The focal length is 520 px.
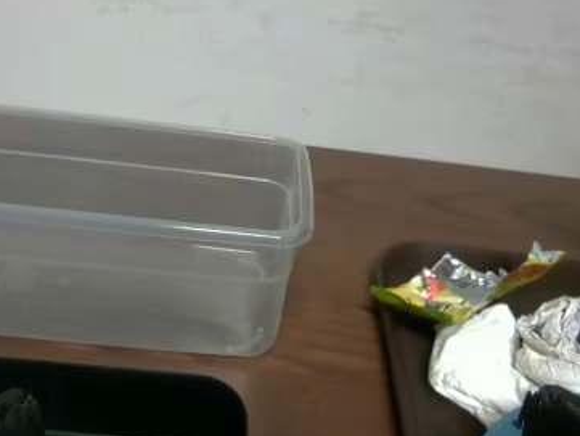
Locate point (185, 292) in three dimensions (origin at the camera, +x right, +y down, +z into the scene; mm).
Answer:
(-58, 41, 286)

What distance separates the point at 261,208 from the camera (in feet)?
1.281

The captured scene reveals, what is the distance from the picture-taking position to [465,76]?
57.6cm

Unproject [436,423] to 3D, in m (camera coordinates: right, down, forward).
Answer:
(0.083, 0.117, 0.293)

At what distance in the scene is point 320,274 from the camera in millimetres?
408

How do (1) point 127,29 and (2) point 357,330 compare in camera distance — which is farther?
(1) point 127,29

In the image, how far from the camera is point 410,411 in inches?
11.53

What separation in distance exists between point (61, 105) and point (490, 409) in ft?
1.765

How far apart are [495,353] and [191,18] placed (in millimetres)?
435

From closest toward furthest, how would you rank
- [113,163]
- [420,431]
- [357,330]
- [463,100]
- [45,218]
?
[45,218] → [420,431] → [357,330] → [113,163] → [463,100]

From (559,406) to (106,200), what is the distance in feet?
1.182

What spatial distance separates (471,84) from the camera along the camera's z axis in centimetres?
58.1

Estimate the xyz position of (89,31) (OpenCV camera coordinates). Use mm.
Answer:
(-214, -199, 555)

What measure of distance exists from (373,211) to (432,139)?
0.164 metres

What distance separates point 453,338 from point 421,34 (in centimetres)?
35.7

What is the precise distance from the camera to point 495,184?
595 mm

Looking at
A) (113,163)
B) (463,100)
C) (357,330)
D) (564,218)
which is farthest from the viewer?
(463,100)

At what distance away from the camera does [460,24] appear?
54.9 centimetres

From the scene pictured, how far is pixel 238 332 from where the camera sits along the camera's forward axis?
0.306 metres

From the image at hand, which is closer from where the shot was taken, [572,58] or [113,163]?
[113,163]

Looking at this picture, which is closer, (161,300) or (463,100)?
(161,300)

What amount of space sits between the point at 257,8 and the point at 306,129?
5.57 inches

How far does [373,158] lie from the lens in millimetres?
616
